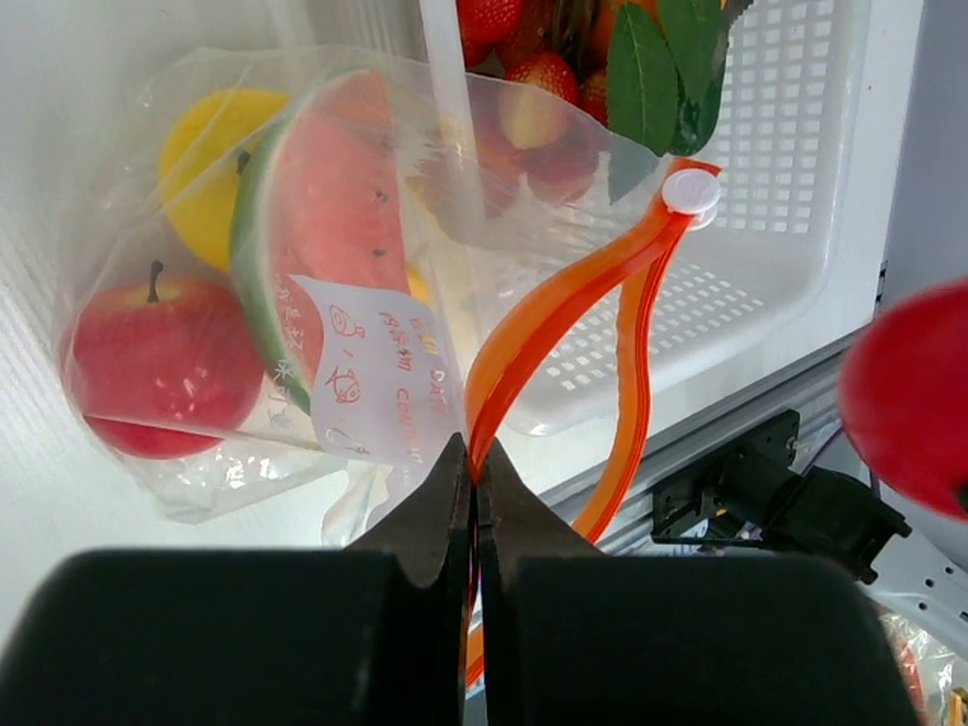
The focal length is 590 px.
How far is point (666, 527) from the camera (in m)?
0.56
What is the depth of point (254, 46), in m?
0.27
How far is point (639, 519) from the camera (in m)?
0.54
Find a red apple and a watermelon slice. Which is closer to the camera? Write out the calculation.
Red apple: at (162, 362), depth ≈ 23.0 cm
Watermelon slice: at (318, 204), depth ≈ 20.1 cm
Comparison: 20.1 < 23.0
Closer: watermelon slice
